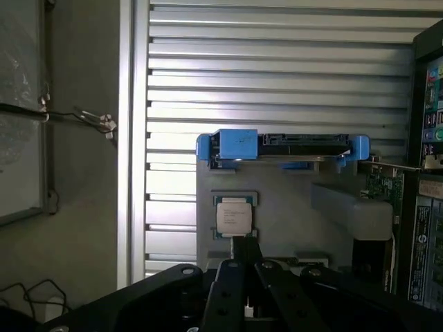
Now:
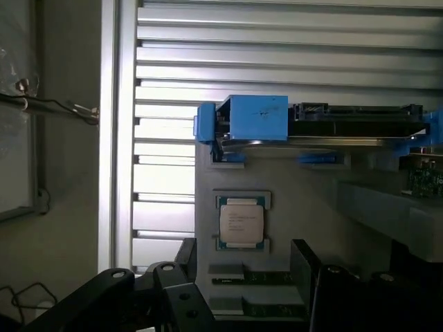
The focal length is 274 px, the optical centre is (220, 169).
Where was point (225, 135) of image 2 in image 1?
[217, 155]
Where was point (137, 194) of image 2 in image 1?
[149, 194]
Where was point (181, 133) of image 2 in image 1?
[185, 145]
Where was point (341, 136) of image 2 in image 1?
[294, 155]
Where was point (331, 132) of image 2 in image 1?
[287, 152]
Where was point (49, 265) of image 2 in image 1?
[58, 263]
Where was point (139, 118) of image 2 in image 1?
[150, 133]
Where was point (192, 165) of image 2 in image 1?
[194, 171]
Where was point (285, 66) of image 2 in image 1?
[269, 90]
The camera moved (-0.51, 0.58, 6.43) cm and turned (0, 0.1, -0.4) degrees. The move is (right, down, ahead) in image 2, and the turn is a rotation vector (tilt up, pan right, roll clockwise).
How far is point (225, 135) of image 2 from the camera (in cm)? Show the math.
Same point in image 1: (217, 155)
Lens distortion: small
Without the rotation = (217, 155) rotated by (0, -0.1, 0.4) degrees = (217, 155)
Shift in y = 155 - 135 = 20 px
Pixels from centre = 155 - 169 = -14 px
Depth = (focal length * move down - pixels from centre * move ahead) / shift = (274 * 0.58 - (-14) * 6.43) / 20 = (158.92 - (-90.02)) / 20 = 248.94 / 20 = 12.4 cm
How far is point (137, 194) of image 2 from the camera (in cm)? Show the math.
Same point in image 1: (149, 194)
Lens distortion: small
Without the rotation = (149, 194) rotated by (0, -0.1, 0.4) degrees = (148, 194)
Shift in x = 148 - 137 = 11 px
Pixels from centre = 148 - 220 = -72 px
Depth = (focal length * move right - pixels from centre * move ahead) / shift = (274 * (-0.51) - (-72) * 6.43) / 11 = (-139.74 - (-462.96)) / 11 = 323.22 / 11 = 29.4 cm
